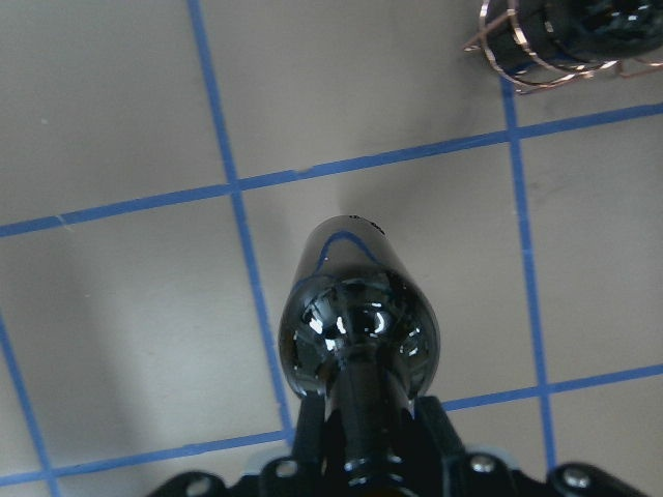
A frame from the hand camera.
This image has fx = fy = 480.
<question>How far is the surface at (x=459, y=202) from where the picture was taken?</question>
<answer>42.3 cm.</answer>
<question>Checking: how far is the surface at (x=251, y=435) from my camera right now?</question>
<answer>46.2 cm.</answer>
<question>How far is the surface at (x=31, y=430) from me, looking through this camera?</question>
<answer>46.1 cm.</answer>
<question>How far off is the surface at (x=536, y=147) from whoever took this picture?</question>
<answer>41.4 cm.</answer>
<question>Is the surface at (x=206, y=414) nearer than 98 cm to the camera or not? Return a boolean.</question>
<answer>True</answer>
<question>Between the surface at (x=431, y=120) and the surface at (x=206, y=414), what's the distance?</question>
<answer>33.9 cm.</answer>
